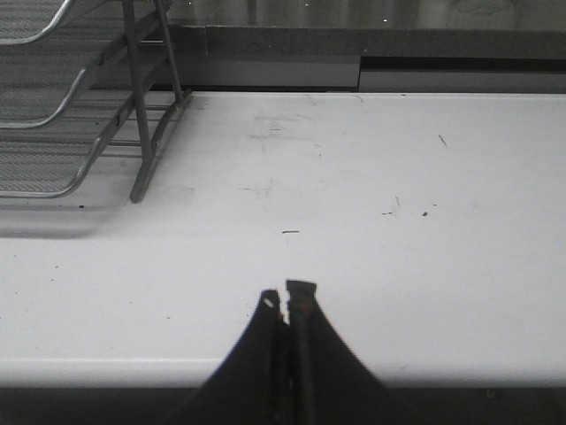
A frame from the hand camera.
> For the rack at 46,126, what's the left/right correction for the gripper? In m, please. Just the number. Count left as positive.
+0.180
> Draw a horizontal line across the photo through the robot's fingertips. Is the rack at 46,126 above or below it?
above
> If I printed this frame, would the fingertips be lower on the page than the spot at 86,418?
no
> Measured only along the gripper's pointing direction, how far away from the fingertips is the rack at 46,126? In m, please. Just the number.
0.229
